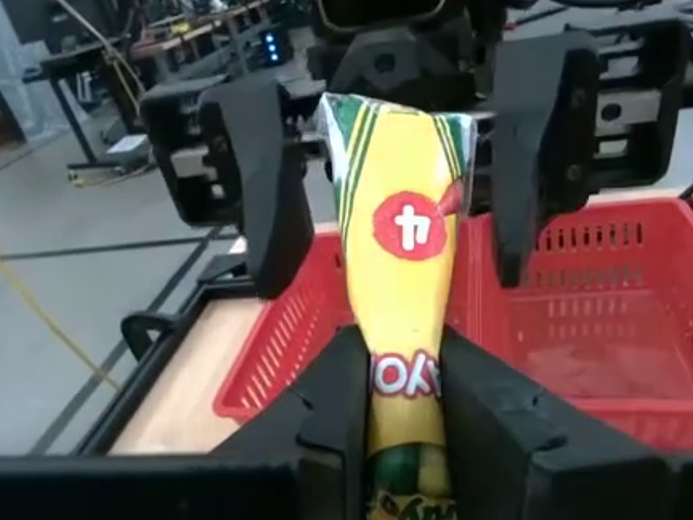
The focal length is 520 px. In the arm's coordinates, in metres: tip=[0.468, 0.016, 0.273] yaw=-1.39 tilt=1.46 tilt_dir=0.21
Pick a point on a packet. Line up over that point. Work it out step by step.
Packet: pixel (405, 304)
Going straight down, the gripper lands at: (397, 341)
Gap right in the image: about 0.003 m
Gap up in the image: about -0.011 m (as if seen from straight overhead; perspective puts the point's pixel above the landing spot)
Image right, in the arm's axes = (cos(yaw), sin(yaw)) = (cos(-1.39), sin(-1.39)) = (0.180, -0.984)
Image up, in the arm's axes = (-sin(yaw), cos(yaw)) = (0.984, 0.180)
Move = gap right * image right + gap up * image up = 0.003 * (0.180, -0.984) + (-0.011) * (0.984, 0.180) = (-0.010, -0.005) m
Goal = tip + move = (0.468, 0.016) + (-0.010, -0.005) = (0.458, 0.011) m
Length of the move = sqrt((-0.010)^2 + (-0.005)^2) = 0.011 m
Already lined up (within 0.02 m)? 0.011 < 0.02, so yes
